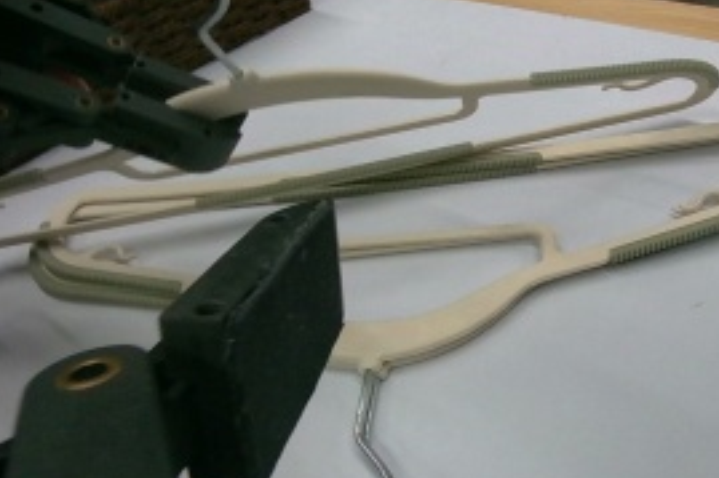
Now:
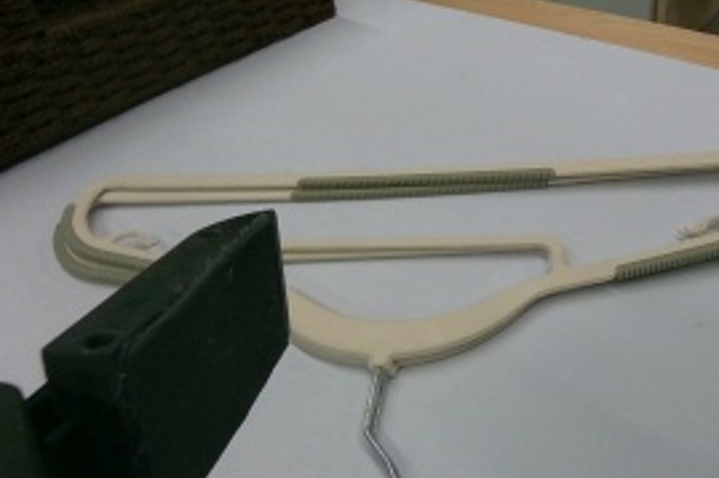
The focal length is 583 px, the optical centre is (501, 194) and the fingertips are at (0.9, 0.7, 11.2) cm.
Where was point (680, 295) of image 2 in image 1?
[677, 274]
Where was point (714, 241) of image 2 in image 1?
[710, 217]
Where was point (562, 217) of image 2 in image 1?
[552, 202]
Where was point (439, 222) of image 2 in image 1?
[425, 216]
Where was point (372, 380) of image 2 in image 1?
[362, 384]
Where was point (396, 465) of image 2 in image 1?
[390, 469]
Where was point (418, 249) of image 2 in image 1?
[405, 245]
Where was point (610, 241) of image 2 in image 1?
[603, 224]
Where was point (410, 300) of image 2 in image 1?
[399, 298]
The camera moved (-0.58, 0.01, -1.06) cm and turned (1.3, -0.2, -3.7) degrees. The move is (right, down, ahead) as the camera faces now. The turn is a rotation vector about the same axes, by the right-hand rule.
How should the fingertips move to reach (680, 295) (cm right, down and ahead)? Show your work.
In image 1: (677, 274)
Lens distortion: small
With the camera's turn undone = (677, 274) rotated by (-1.3, 0.2, 3.7) degrees = (674, 299)
Disparity in x = 674 - 680 = -6 px, too small to triangulate
Depth by eye: about 26.2 cm
Right of the camera = (x - centre x) * depth / focal length = (680 - 501) * 26.2 / 583 = 8.0 cm
Down from the camera = (y - centre y) * depth / focal length = (295 - 194) * 26.2 / 583 = 4.5 cm
From the fingertips = (right, down, depth) - fingertips = (8.0, 4.5, 26.2) - (0.9, 0.7, 11.2) = (7.1, 3.8, 15.0) cm
Between the fingers? no
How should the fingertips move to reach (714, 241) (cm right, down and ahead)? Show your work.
In image 1: (710, 217)
Lens distortion: small
With the camera's turn undone = (710, 217) rotated by (-1.3, 0.2, 3.7) degrees = (710, 244)
Disparity in x = 710 - 714 = -4 px, too small to triangulate
Depth by eye: about 27.3 cm
Right of the camera = (x - centre x) * depth / focal length = (714 - 501) * 27.3 / 583 = 10.0 cm
Down from the camera = (y - centre y) * depth / focal length = (241 - 194) * 27.3 / 583 = 2.2 cm
From the fingertips = (right, down, depth) - fingertips = (10.0, 2.2, 27.3) - (0.9, 0.7, 11.2) = (9.1, 1.5, 16.1) cm
Between the fingers? no
